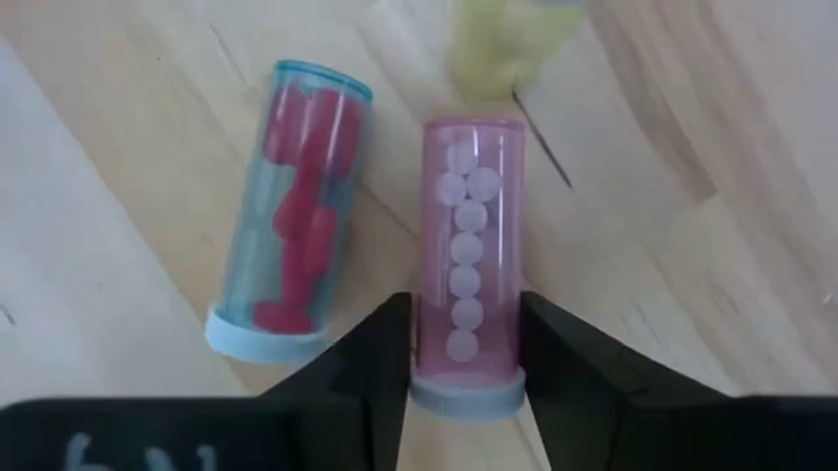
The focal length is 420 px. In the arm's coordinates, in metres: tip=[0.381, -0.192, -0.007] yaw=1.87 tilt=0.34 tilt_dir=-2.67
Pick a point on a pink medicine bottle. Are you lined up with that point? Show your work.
Pink medicine bottle: at (469, 247)
Going straight down, the gripper lands at: (462, 310)
Offset right in the picture ≈ 0.001 m
Offset up in the picture ≈ 0.016 m
Picture right, in the arm's axes = (cos(yaw), sin(yaw)) = (cos(1.87), sin(1.87)) = (-0.295, 0.956)
Picture up, in the arm's axes = (-sin(yaw), cos(yaw)) = (-0.956, -0.295)
Move = offset right * picture right + offset up * picture up = 0.001 * (-0.295, 0.956) + 0.016 * (-0.956, -0.295) = (-0.016, -0.004) m
Target = tip + move = (0.381, -0.192) + (-0.016, -0.004) = (0.365, -0.196) m
Distance to move = sqrt((-0.016)^2 + (-0.004)^2) = 0.016 m
Lined up (within 0.02 m)? 0.016 < 0.02, so yes
